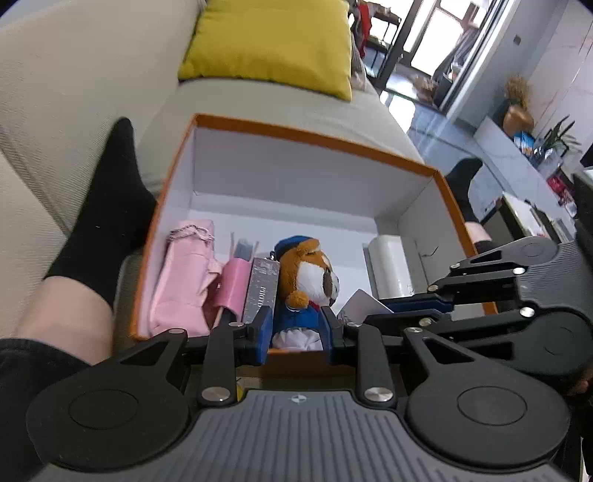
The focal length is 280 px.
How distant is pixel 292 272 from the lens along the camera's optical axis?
0.233 metres

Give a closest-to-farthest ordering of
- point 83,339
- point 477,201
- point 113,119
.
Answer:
point 83,339, point 113,119, point 477,201

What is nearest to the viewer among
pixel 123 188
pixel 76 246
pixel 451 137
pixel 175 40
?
pixel 76 246

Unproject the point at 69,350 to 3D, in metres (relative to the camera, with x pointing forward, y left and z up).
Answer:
(0.145, 0.172, -0.077)

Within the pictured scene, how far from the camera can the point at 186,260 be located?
0.618ft

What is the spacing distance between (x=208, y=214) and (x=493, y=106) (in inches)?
120.19

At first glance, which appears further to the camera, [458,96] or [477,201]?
[458,96]

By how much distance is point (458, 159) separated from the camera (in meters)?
1.802

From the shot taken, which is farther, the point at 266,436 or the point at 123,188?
the point at 123,188

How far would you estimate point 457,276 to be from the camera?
167 mm

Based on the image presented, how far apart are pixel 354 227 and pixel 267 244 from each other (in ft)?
0.422

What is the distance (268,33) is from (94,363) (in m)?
0.766

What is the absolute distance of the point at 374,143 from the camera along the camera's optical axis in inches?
21.58

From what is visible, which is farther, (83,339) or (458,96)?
(458,96)

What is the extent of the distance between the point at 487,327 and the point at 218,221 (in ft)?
0.942

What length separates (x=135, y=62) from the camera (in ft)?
1.138

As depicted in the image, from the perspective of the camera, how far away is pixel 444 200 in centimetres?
30.1

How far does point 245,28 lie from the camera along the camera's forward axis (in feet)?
1.800

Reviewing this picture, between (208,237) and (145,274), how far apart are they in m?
0.067

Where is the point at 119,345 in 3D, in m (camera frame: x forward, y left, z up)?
(0.218, 0.173, -0.094)

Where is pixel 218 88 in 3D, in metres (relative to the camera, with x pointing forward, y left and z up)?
(0.541, 0.182, 0.366)

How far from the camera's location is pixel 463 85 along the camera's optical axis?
6.735 feet

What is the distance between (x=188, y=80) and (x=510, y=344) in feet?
2.489
